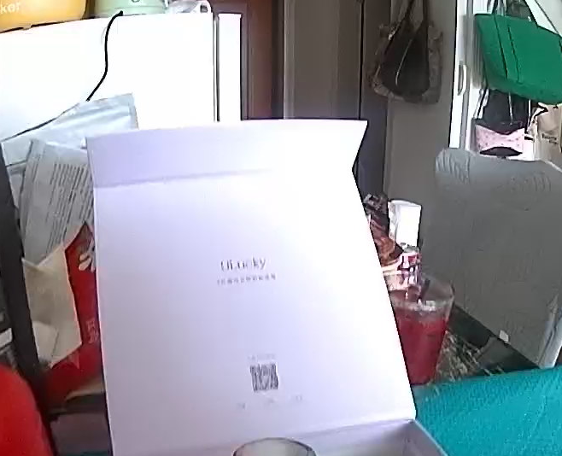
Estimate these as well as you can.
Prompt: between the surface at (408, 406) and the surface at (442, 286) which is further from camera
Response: the surface at (442, 286)

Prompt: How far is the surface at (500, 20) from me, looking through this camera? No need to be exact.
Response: 1802 mm

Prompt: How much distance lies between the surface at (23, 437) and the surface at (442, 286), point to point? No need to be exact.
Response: 416 mm

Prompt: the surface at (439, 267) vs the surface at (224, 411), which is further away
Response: the surface at (439, 267)

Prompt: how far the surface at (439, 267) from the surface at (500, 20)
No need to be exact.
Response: 1288 mm

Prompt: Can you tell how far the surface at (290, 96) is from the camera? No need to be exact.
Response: 3851 mm

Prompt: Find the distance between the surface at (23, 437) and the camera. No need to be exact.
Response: 225 mm

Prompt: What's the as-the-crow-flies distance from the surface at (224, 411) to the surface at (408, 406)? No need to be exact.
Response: 140 mm

